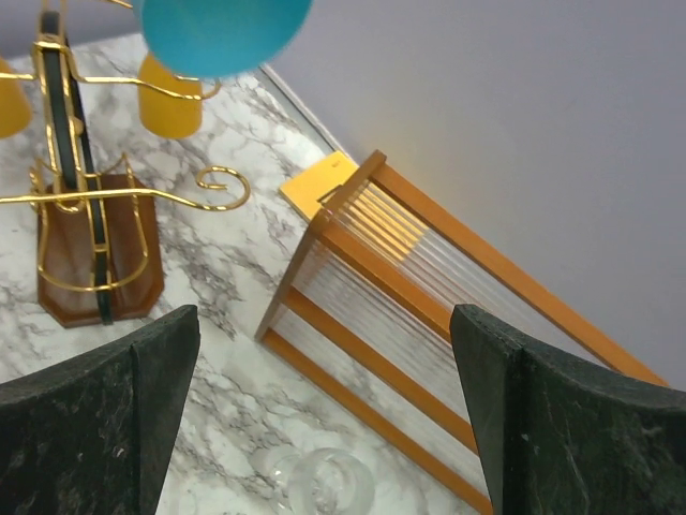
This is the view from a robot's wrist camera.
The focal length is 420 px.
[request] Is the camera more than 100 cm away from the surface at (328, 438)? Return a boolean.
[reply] False
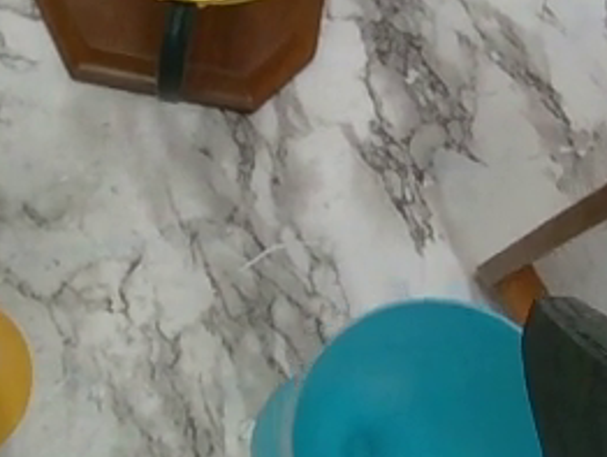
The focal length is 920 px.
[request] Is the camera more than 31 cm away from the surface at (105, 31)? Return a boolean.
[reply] True
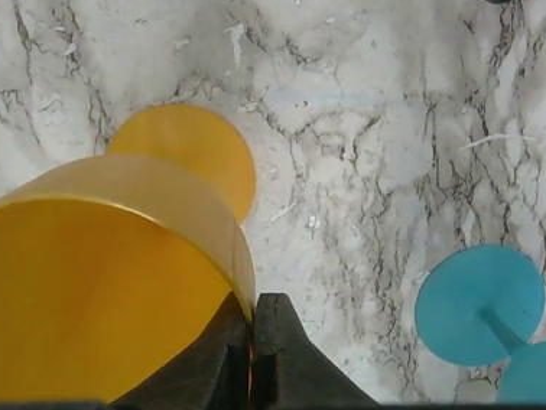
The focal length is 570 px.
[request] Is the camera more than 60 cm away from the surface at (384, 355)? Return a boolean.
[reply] False
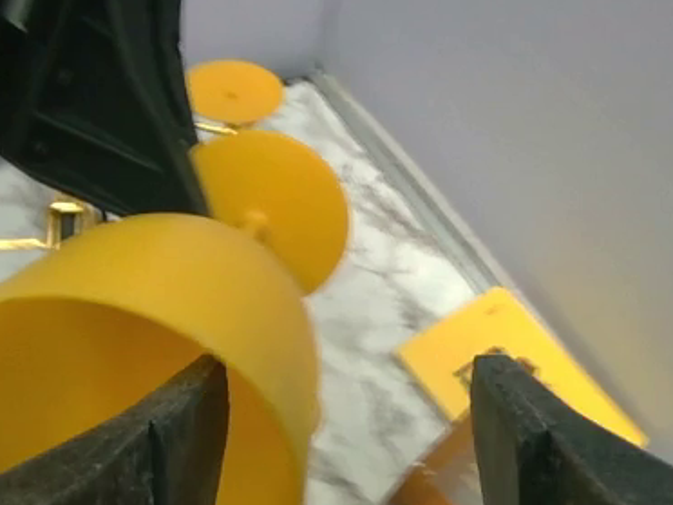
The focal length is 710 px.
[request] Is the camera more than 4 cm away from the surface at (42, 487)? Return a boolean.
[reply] True
